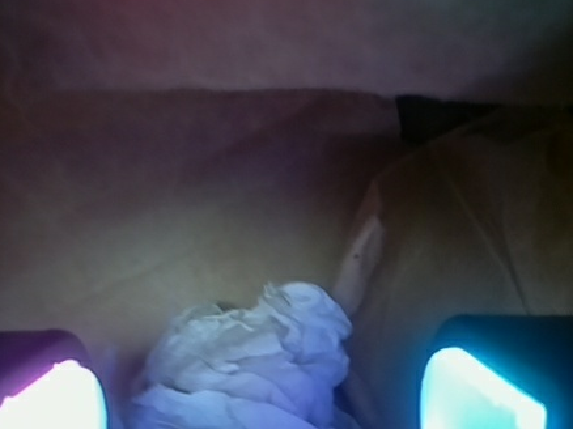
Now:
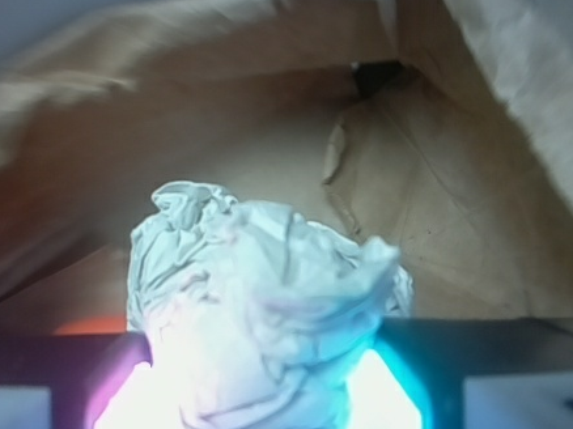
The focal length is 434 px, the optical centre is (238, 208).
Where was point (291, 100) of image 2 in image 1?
[272, 129]
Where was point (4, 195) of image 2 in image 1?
out of view
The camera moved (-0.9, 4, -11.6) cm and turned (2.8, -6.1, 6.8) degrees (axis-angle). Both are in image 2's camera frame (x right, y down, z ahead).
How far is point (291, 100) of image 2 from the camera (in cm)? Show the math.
Same point in image 1: (272, 129)
Lens distortion: small
With the camera's turn undone = (272, 129) rotated by (-2.8, 6.1, -6.8) degrees = (310, 144)
Disparity in y = 144 - 100 = 44 px
Pixels from centre = 144 - 208 = -64 px
Depth = (focal length * move down - pixels from centre * move ahead) / disparity = (434 * 4 - (-64) * (-11.6)) / 44 = (1736 - 742.4) / 44 = 993.6 / 44 = 22.6 cm
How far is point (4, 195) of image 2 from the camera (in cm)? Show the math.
Same point in image 1: out of view, so can't triangulate
Depth by eye ~ 18.1 cm
